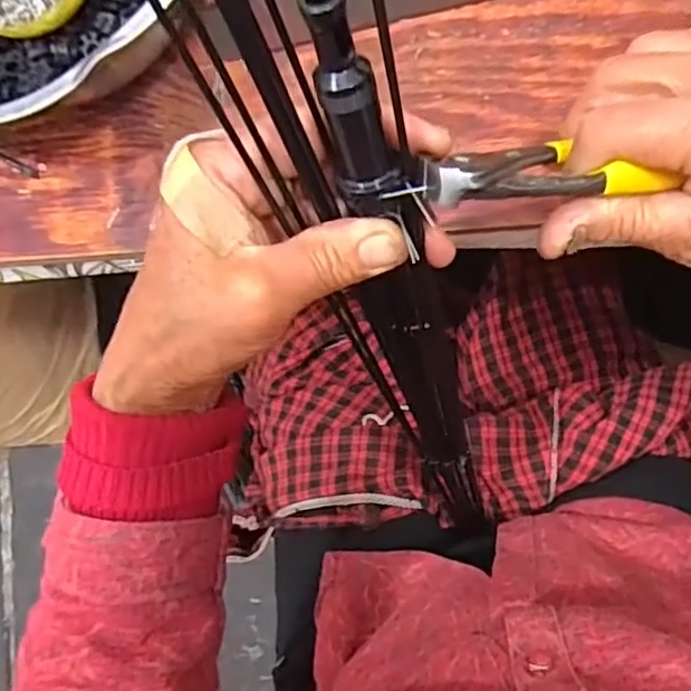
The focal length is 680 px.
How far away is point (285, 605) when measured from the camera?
0.553 metres

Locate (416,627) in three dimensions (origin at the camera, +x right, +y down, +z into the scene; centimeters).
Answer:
(4.2, 16.5, 38.3)

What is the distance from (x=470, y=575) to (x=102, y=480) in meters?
0.235

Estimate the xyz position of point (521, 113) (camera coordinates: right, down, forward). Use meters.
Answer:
(0.101, -0.129, 0.390)

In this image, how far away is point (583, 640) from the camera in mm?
275

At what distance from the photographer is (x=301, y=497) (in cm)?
55.0

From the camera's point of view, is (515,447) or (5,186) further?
(515,447)

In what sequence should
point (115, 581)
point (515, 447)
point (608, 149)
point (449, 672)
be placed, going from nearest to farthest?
point (608, 149) → point (115, 581) → point (449, 672) → point (515, 447)

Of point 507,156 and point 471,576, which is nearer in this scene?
point 507,156

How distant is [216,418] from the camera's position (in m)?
0.295

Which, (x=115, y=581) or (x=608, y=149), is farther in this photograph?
(x=115, y=581)

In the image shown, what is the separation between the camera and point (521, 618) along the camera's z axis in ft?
0.974

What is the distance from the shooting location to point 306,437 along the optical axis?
1.888 feet

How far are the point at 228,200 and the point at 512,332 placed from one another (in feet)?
1.308

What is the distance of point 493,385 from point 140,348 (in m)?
0.403

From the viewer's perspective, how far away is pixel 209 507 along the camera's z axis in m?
0.305

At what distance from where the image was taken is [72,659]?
284 millimetres

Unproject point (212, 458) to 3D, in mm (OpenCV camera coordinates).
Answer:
(-56, 49, 298)

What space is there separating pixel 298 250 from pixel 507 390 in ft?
1.312

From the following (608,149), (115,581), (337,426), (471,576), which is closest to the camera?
(608,149)

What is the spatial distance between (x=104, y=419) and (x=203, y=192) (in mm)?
94

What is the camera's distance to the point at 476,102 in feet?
1.294

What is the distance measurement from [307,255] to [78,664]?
193 millimetres
